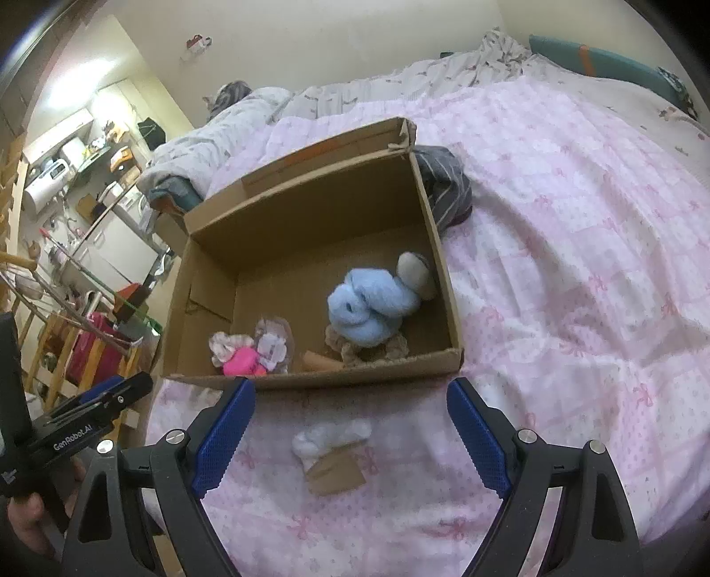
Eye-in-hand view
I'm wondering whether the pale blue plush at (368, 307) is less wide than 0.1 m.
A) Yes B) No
A
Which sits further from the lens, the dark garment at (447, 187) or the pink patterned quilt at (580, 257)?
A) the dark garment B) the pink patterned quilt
A
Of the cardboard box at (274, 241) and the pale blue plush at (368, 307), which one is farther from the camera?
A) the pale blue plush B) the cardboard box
B
